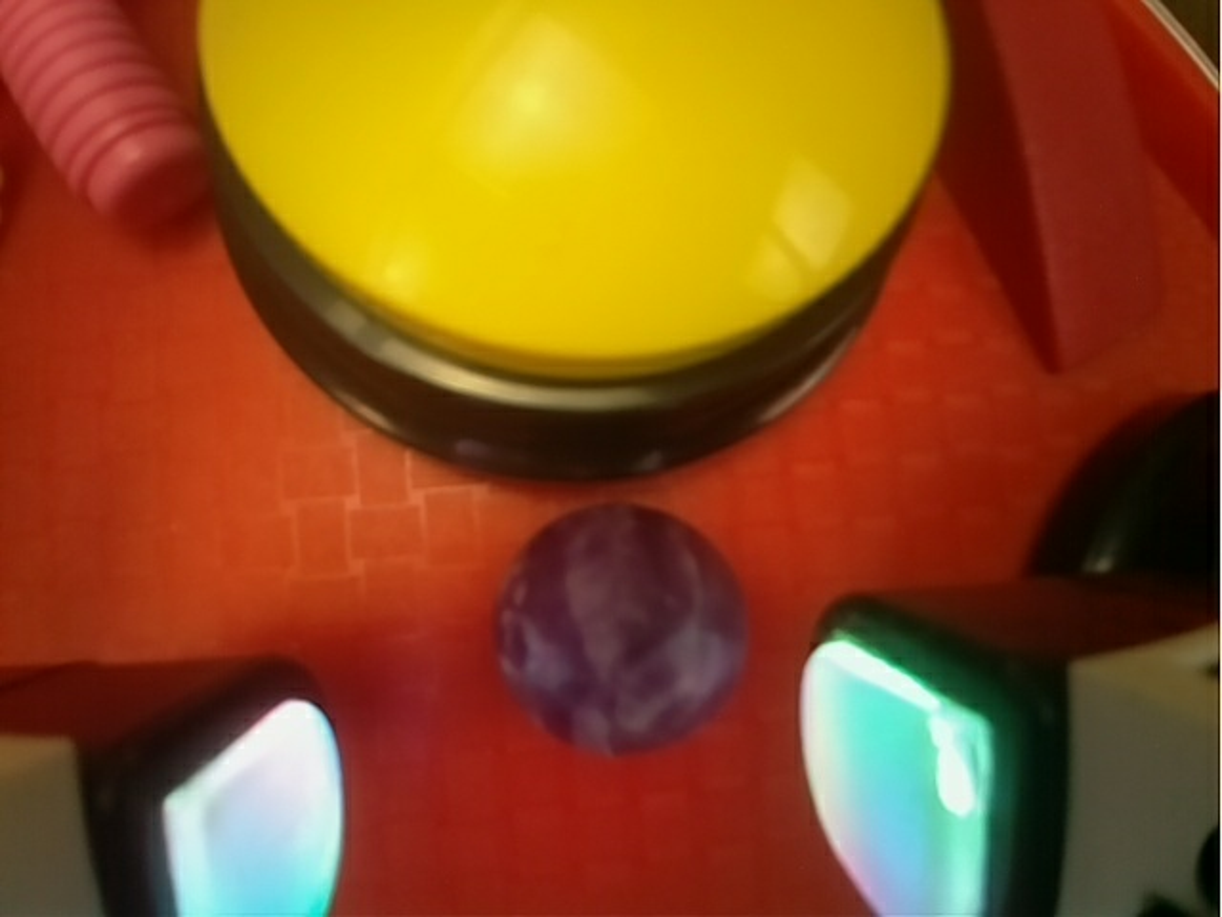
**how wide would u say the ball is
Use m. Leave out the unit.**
0.025

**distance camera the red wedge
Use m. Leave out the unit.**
0.082

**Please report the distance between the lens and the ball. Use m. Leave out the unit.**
0.058

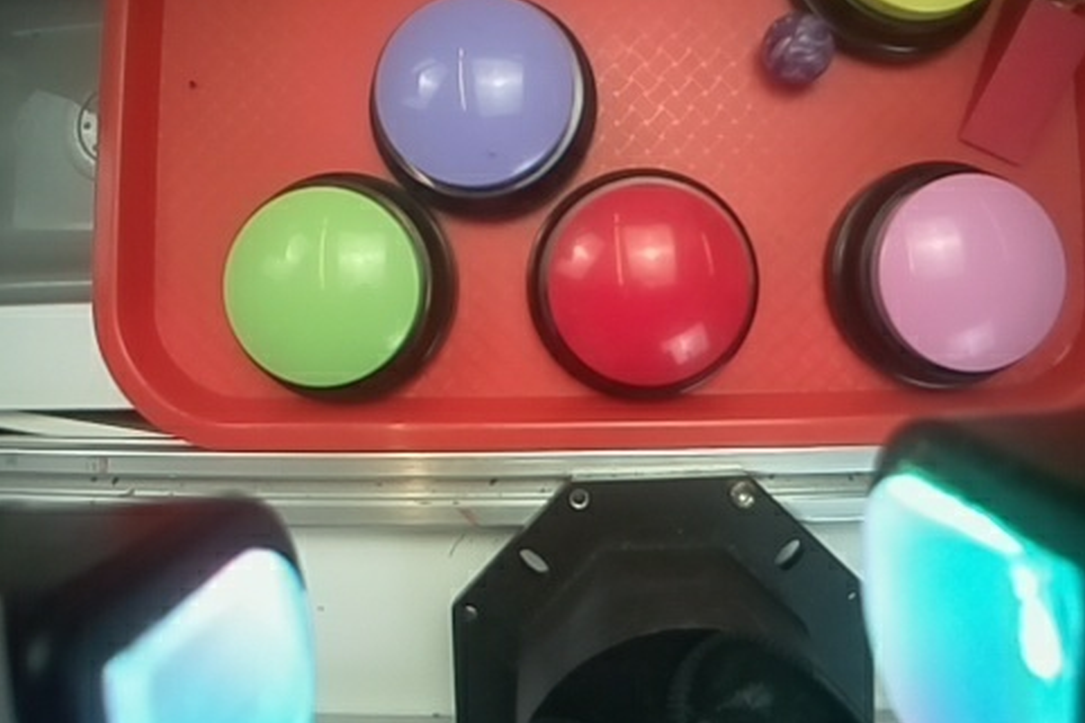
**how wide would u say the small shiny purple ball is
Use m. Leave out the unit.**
0.028

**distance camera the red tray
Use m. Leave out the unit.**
0.293

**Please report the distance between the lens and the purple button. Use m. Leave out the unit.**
0.260

